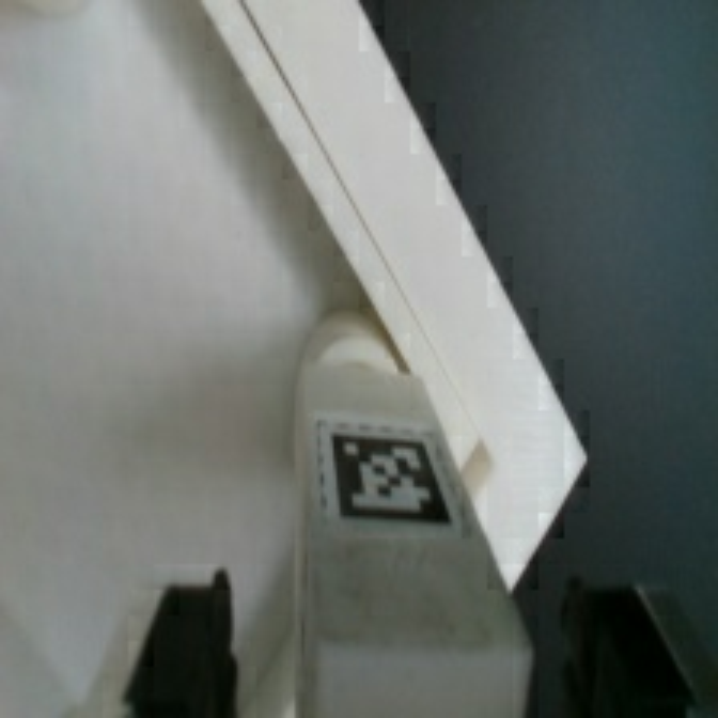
At what distance from the camera does pixel (392, 629) appear in mm?

From the viewpoint of this photo, pixel (392, 629) is 70 millimetres away.

Depth estimate for pixel (65, 588), please. [mm]

The range from the camera to pixel (65, 588) is 158 millimetres.

Now find how far pixel (62, 331) is from pixel (633, 30). [mm]

The segment joining pixel (633, 30) and pixel (62, 331) has a length of 181 millimetres.

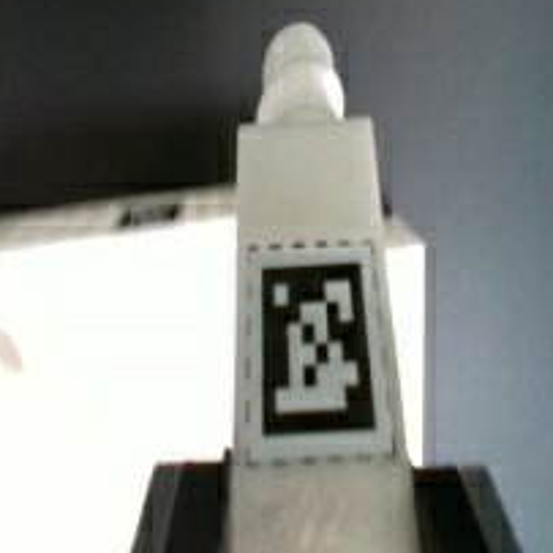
At what distance from the camera does pixel (172, 287) appear in mm?

From the viewpoint of this photo, pixel (172, 287) is 179 millimetres away.

Depth estimate for pixel (529, 306), please. [mm]

The range from the camera to pixel (529, 306) is 207 millimetres.

Now find how far pixel (143, 110) is from pixel (66, 265). [mm]

The segment joining pixel (66, 265) and pixel (143, 110) has a length of 45 millimetres.

